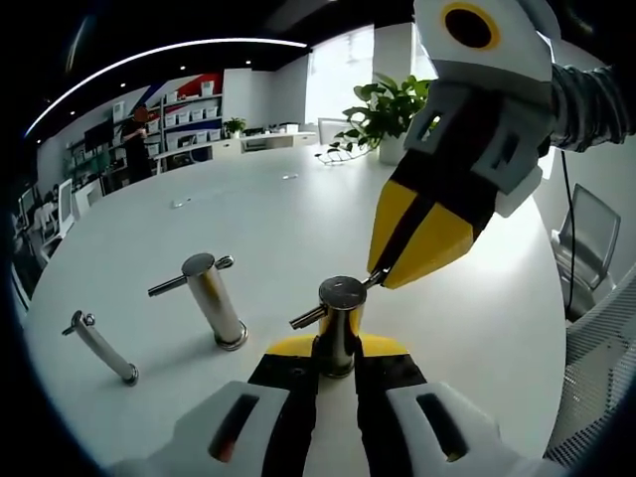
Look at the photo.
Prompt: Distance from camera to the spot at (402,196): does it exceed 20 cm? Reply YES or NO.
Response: NO

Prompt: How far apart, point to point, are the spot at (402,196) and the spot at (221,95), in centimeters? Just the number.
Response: 550.9

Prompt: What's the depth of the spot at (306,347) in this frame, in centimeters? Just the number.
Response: 9.0

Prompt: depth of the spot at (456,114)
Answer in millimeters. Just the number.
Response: 85

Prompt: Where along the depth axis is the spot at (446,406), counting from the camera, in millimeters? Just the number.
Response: 47

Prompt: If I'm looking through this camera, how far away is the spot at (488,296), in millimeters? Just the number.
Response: 164

